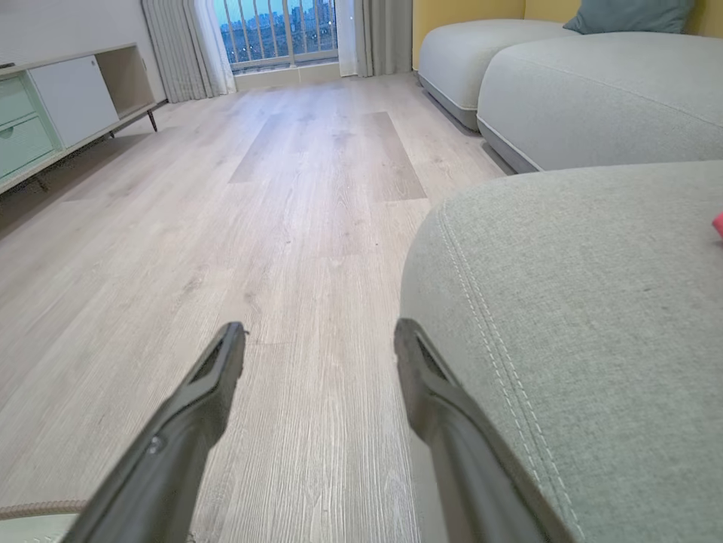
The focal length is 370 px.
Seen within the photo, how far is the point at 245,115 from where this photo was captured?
7.818 feet

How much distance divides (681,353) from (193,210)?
4.241 ft

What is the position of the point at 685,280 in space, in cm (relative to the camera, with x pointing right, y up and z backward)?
(17.9, -0.5, -22.4)

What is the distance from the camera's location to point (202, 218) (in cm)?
117.0

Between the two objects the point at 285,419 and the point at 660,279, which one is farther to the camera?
the point at 285,419

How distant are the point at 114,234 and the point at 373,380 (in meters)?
1.01

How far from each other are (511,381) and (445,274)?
0.12 m

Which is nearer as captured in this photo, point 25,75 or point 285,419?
point 285,419

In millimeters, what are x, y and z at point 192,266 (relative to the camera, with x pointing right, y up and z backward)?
(-450, 12, -944)

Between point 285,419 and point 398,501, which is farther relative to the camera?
point 285,419

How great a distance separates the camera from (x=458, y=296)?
27.9 cm

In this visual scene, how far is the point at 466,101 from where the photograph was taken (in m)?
1.55

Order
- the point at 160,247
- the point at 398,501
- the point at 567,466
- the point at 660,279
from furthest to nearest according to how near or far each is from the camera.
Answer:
the point at 160,247 > the point at 398,501 > the point at 660,279 > the point at 567,466

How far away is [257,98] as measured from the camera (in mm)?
2790

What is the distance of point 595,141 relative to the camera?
791 mm

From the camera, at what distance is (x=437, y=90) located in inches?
75.84

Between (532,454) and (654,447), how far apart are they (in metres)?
0.04

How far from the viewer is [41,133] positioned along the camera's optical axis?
4.253 feet

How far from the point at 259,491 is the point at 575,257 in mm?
468

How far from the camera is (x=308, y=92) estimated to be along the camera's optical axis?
278.0 centimetres

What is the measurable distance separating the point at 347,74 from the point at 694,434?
3.56 m

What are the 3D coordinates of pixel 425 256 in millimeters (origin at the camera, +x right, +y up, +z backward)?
(58, 13, -357)

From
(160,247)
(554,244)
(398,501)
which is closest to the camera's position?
(554,244)
